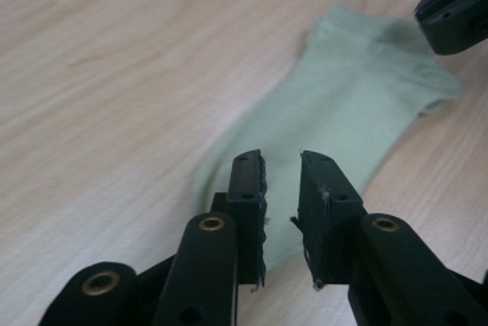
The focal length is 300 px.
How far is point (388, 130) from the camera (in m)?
0.180
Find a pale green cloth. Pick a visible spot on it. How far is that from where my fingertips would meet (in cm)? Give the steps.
Where the fingertips would meet: pixel (278, 187), depth ≈ 11.4 cm
Pale green cloth: pixel (366, 80), depth ≈ 19.4 cm
Forward = object depth − fingertip depth = 19.4 − 11.4 = 8.0 cm
Right of the fingertips ≈ 6.3 cm
Down from the fingertips ≈ -6.4 cm
Straight-line distance = √(forward² + right² + down²) = √(8.0² + 6.3² + (-6.4)²) = 12.0 cm
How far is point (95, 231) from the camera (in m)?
0.147
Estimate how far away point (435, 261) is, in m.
0.060
